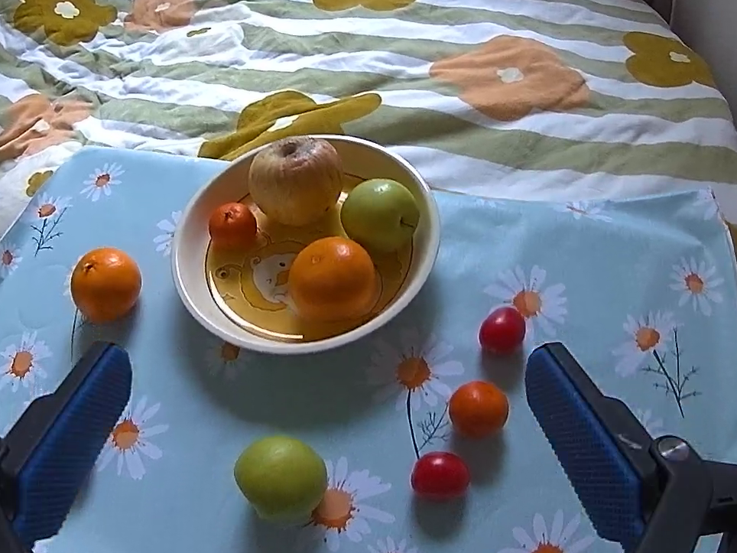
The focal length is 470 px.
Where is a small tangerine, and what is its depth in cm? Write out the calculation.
Location: (232, 226)
Edge pixels: (208, 227), (258, 227)
Size in the image = 258 - 208 = 50 px
Real size ≈ 3.9 cm
Distance = focal length × real size / size in the image = 470 × 3.9 / 50 = 36.7 cm
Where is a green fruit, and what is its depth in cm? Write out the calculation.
Location: (380, 215)
Edge pixels: (352, 188), (411, 244)
Size in the image = √((411 - 352)² + (244 - 188)²) = 81 px
Real size ≈ 5.7 cm
Distance = focal length × real size / size in the image = 470 × 5.7 / 81 = 33.1 cm
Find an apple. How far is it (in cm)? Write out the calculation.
Location: (293, 180)
Edge pixels: (248, 182), (342, 182)
Size in the image = 342 - 248 = 94 px
Real size ≈ 7.0 cm
Distance = focal length × real size / size in the image = 470 × 7.0 / 94 = 35.0 cm
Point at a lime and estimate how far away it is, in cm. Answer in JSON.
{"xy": [280, 477], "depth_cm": 21.7}
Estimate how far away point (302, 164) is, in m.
0.335
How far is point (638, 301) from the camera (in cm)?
29.2
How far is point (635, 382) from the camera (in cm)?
25.5
